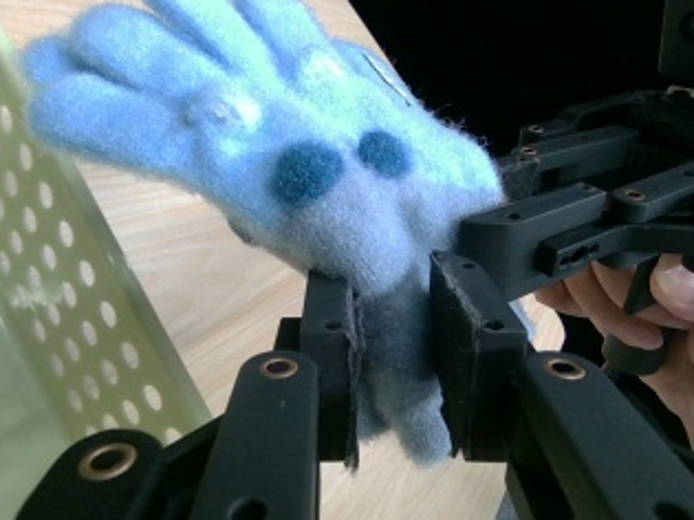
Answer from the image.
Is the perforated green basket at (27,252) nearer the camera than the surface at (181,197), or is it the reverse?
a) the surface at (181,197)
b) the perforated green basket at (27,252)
b

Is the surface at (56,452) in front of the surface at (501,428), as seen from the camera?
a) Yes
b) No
b

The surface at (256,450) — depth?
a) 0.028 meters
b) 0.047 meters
b

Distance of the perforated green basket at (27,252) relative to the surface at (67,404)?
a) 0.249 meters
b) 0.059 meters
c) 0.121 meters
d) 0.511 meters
b

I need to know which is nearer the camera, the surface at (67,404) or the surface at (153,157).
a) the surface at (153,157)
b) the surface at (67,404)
a

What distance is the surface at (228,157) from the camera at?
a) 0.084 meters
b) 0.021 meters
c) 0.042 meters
a

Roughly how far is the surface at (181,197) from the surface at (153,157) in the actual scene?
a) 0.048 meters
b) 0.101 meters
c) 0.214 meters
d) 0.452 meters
c

